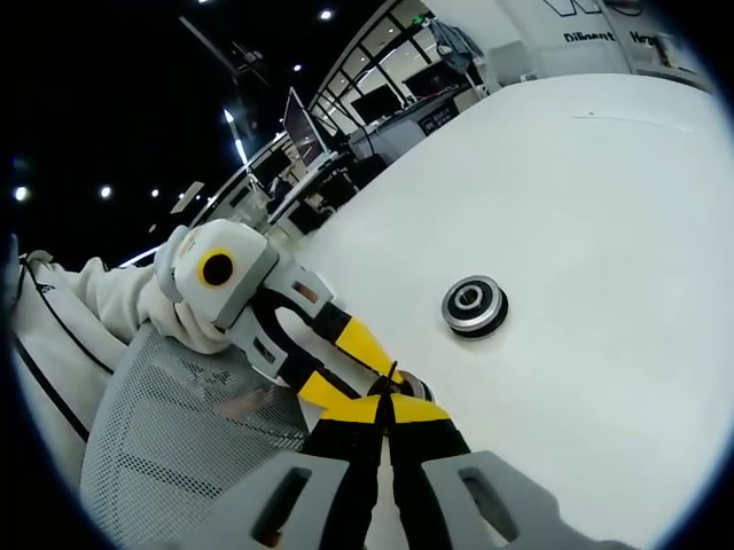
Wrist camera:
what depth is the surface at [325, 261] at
The depth is 0.405 m.
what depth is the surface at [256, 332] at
The depth is 0.159 m.
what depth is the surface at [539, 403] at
The depth is 0.095 m.
